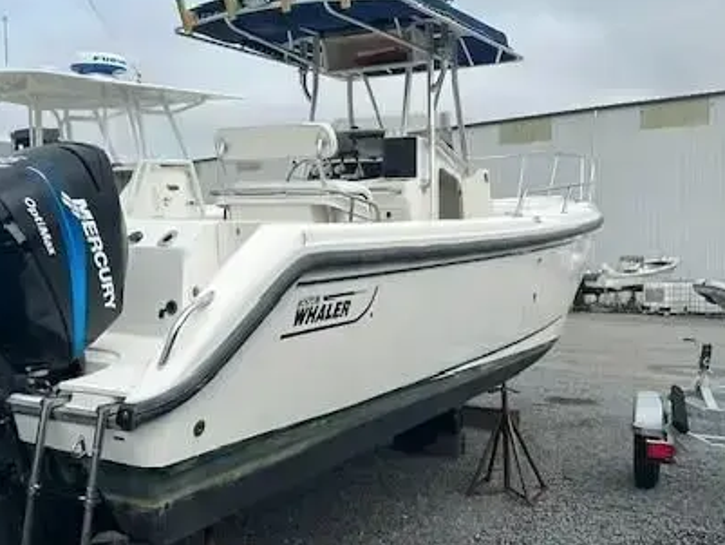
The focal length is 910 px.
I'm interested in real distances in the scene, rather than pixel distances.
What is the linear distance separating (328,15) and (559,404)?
399 centimetres

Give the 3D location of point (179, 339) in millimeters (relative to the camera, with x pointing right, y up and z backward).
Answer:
(-554, -202, -2726)

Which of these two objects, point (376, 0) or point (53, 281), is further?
point (376, 0)

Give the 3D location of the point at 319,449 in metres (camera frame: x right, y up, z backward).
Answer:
(-0.16, -0.66, -3.41)

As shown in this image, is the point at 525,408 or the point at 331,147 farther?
the point at 525,408

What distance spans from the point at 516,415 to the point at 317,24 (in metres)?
2.69

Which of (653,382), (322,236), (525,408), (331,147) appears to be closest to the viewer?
(322,236)

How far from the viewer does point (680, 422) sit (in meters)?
5.14

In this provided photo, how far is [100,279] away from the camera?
2.82m

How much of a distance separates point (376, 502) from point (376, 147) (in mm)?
2103

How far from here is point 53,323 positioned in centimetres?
265

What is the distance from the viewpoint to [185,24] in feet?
18.4

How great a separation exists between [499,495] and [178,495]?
2.82 m

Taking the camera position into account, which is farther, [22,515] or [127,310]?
[127,310]

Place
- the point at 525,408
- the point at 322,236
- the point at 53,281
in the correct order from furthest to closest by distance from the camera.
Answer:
1. the point at 525,408
2. the point at 322,236
3. the point at 53,281

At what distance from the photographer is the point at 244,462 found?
298 cm

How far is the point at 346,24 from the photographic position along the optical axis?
555cm

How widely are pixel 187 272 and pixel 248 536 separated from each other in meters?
1.64

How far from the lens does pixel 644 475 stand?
511cm

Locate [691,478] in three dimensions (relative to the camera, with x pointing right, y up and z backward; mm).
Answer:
(1888, -1181, -5434)

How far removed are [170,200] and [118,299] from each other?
67.2 inches

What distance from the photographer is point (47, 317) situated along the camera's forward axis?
8.65 feet

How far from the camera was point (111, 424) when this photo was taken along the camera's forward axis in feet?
8.29
